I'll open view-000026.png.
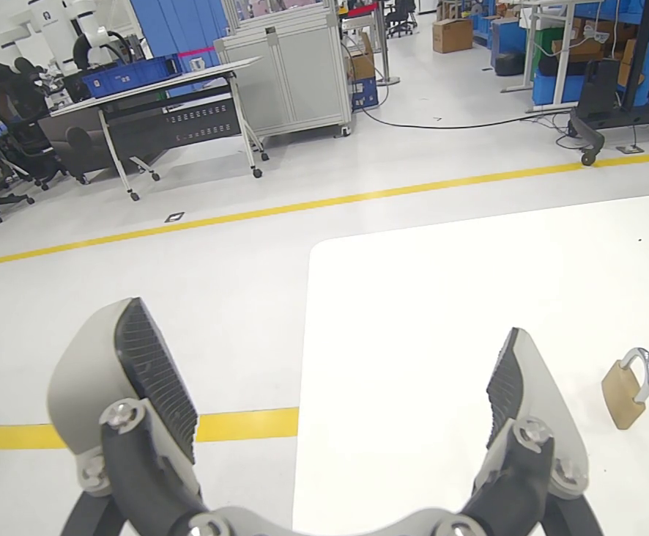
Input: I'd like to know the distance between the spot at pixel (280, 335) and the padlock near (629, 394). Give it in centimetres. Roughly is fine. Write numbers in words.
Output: one hundred twenty-two centimetres
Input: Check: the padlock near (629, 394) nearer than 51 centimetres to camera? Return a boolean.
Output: true
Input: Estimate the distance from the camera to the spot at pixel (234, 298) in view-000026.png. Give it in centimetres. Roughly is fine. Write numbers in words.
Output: one hundred sixty-two centimetres
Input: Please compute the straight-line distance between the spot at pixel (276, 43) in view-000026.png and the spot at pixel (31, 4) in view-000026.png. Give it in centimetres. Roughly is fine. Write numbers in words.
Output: two hundred thirteen centimetres
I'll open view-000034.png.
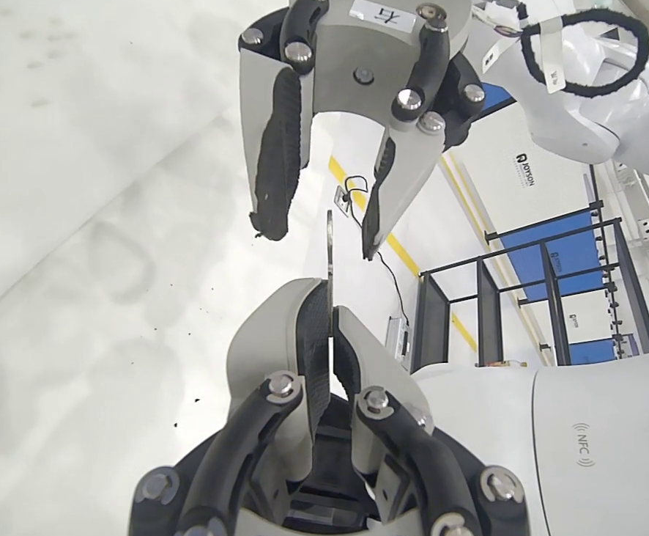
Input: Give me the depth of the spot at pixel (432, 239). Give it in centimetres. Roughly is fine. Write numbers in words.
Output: two hundred sixty-seven centimetres
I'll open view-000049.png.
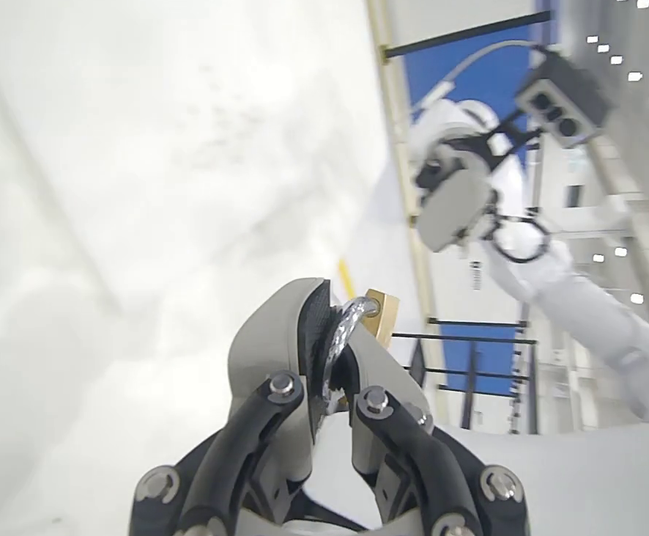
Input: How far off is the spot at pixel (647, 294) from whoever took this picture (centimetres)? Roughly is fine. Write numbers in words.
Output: four hundred fifty-seven centimetres
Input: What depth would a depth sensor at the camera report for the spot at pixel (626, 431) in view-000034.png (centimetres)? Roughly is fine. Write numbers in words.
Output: twenty-seven centimetres
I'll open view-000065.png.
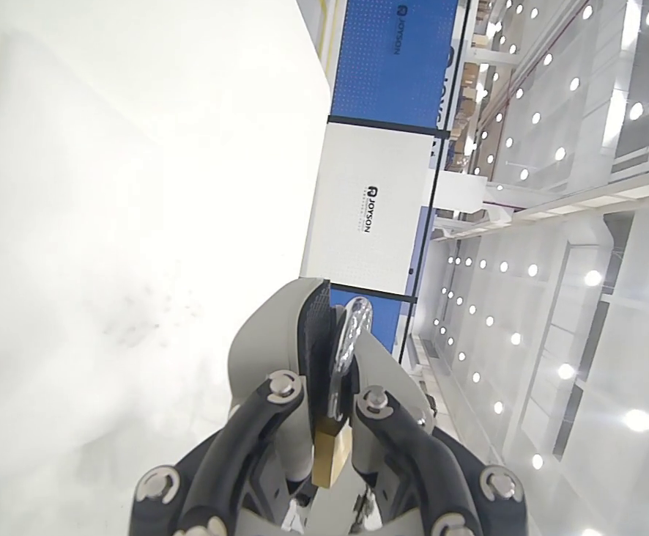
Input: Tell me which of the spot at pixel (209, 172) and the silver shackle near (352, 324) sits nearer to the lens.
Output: the silver shackle near (352, 324)
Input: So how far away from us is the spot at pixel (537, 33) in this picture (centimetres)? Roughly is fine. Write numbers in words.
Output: five hundred eighty centimetres
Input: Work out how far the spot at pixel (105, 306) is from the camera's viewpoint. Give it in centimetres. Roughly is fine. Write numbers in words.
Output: twenty-two centimetres
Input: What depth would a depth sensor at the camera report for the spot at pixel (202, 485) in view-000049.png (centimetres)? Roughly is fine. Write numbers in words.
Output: six centimetres
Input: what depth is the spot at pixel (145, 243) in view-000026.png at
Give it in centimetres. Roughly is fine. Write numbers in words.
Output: two hundred twenty-four centimetres
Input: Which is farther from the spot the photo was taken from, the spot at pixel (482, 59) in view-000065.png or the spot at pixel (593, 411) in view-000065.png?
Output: the spot at pixel (482, 59) in view-000065.png
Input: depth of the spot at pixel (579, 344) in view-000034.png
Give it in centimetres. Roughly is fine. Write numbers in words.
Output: three hundred forty-eight centimetres
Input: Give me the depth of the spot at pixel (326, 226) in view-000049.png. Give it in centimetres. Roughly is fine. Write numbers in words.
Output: fifty-one centimetres
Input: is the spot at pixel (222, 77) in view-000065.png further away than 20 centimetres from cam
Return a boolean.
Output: true
